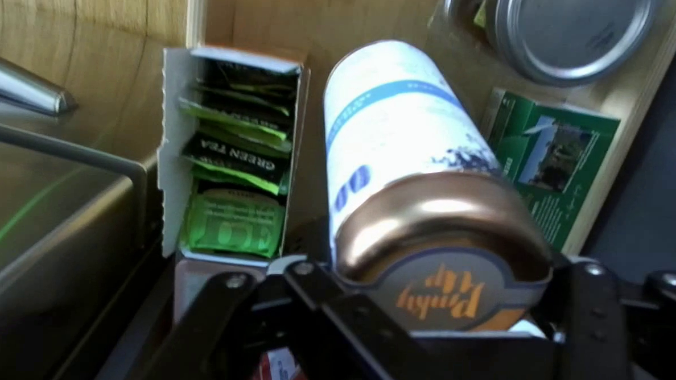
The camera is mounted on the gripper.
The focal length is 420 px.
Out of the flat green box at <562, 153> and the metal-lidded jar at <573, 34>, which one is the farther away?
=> flat green box
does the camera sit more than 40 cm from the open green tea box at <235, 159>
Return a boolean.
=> False
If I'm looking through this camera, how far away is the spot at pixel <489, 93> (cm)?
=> 35.4
